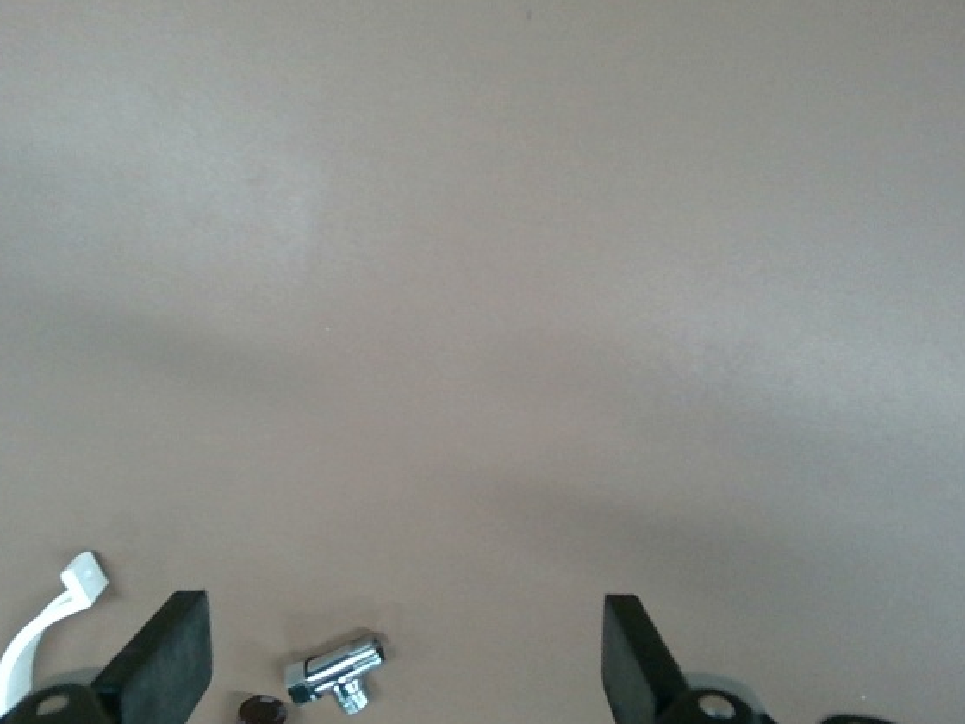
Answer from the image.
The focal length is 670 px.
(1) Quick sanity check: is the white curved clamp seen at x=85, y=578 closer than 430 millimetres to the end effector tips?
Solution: Yes.
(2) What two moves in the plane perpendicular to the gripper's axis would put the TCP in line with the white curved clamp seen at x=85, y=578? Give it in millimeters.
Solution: 205 millimetres left, 76 millimetres down.
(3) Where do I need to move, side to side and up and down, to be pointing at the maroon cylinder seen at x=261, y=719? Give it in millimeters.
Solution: 103 millimetres left, 163 millimetres down.
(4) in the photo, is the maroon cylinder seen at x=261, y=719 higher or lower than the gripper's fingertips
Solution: Lower.
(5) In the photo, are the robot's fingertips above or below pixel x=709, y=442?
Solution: Below.
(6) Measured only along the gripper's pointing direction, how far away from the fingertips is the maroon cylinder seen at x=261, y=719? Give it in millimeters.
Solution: 221 millimetres.
